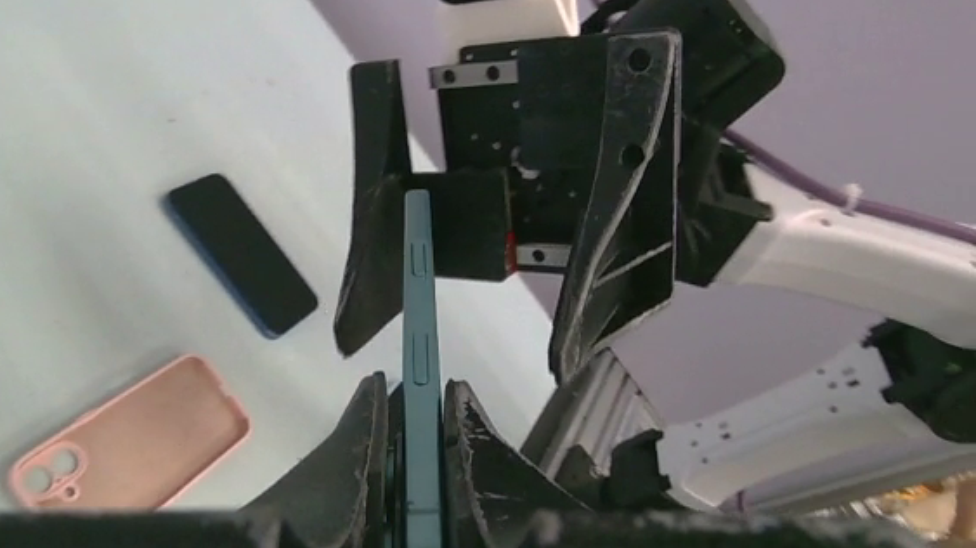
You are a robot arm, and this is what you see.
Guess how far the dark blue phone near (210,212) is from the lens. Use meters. The camera is 0.562 meters from the dark blue phone near (210,212).
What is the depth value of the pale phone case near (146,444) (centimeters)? Depth: 43.9 centimeters.
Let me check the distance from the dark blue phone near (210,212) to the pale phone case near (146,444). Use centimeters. I get 20.7 centimeters.
